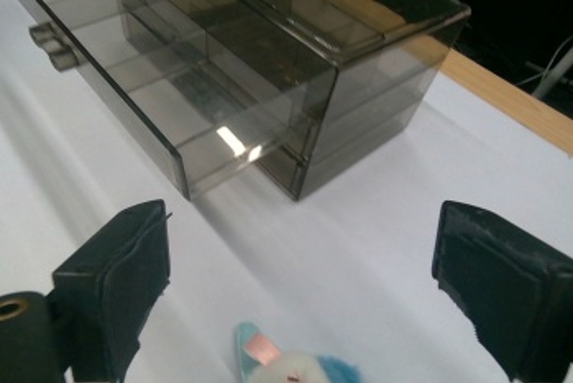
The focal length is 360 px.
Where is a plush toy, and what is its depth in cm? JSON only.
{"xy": [279, 373], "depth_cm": 15.0}
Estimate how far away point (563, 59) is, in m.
1.316
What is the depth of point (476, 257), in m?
0.078
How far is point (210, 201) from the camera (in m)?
0.236
